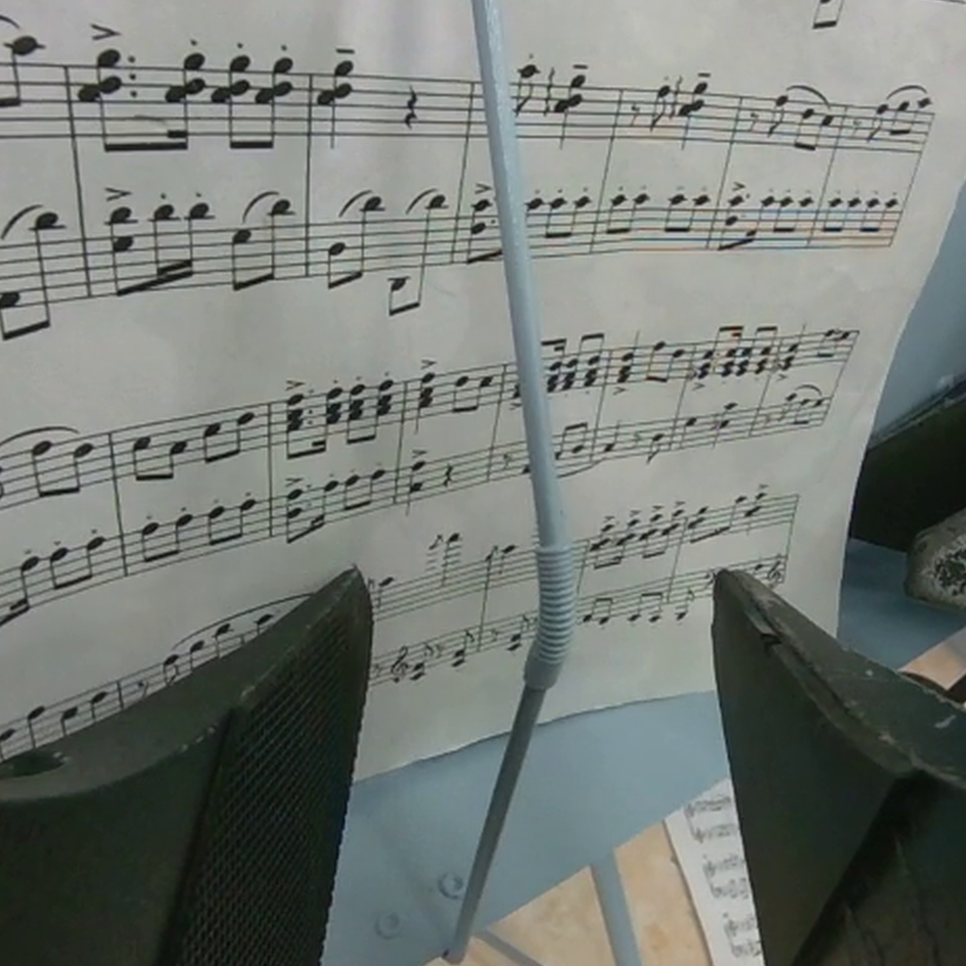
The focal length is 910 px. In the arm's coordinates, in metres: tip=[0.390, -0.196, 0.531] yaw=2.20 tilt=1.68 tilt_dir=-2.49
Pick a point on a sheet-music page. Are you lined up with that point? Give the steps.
Sheet-music page: at (164, 289)
Spot straight below the gripper: (483, 761)
Error right in the picture: about -0.056 m
Error up in the picture: about -0.001 m
Picture right, in the arm's axes = (cos(yaw), sin(yaw)) = (cos(2.20), sin(2.20)) = (-0.589, 0.808)
Picture up, in the arm's axes = (-sin(yaw), cos(yaw)) = (-0.808, -0.589)
Move = error right * picture right + error up * picture up = -0.056 * (-0.589, 0.808) + (-0.001) * (-0.808, -0.589) = (0.034, -0.045) m
Goal = tip + move = (0.390, -0.196) + (0.034, -0.045) = (0.424, -0.241) m
Distance to move = sqrt(0.034^2 + (-0.045)^2) = 0.056 m
Lined up (within 0.02 m)? 0.056 >= 0.02, so no
